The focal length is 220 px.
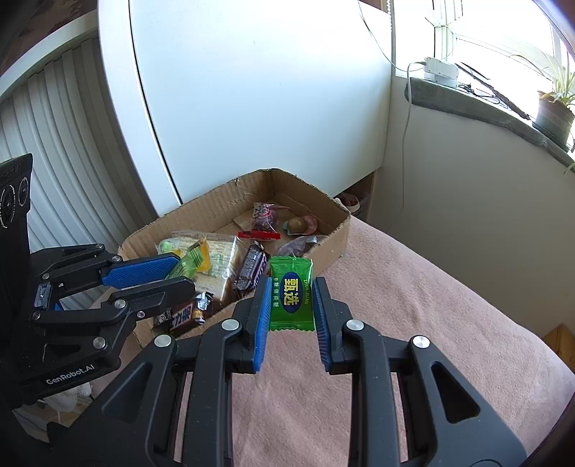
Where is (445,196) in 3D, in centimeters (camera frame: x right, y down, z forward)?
(44.9, -9.0, 51.7)

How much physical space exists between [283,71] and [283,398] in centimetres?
43.0

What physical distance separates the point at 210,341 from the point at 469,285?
0.80 metres

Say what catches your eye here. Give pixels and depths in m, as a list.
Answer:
- bright green sachet (291, 298): 0.115 m

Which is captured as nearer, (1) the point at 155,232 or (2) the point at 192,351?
(2) the point at 192,351

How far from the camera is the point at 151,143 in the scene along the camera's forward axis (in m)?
0.22

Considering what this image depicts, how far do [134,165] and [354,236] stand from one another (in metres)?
0.30

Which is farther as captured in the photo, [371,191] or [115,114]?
[371,191]

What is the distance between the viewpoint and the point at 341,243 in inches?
9.90

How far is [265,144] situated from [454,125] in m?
0.49

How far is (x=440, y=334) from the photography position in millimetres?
178

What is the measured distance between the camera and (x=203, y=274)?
220 millimetres

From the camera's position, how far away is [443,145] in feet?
1.52

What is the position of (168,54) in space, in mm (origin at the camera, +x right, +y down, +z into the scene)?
(-145, -209, 177)

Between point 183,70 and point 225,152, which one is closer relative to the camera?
point 183,70

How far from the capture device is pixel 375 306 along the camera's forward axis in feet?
0.71

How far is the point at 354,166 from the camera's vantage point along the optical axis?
57.4cm

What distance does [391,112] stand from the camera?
0.54 m
